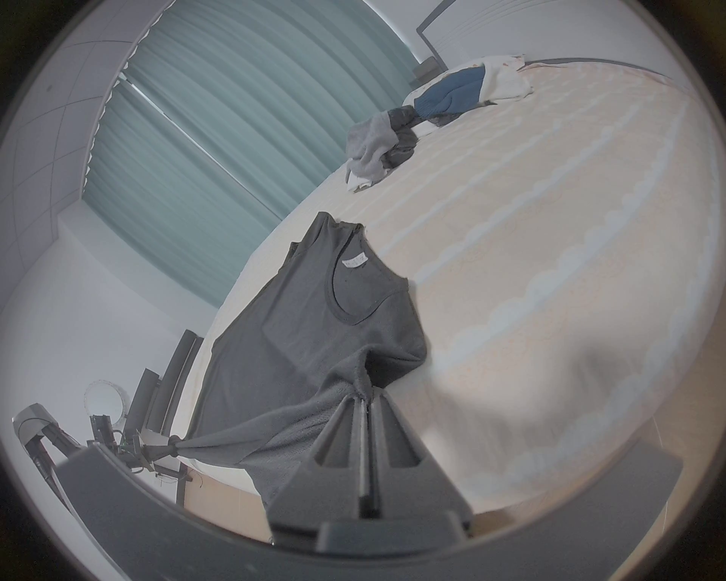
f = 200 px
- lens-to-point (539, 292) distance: 9.3 centimetres
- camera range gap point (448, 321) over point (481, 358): 2.9 centimetres
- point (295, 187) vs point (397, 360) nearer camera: point (397, 360)
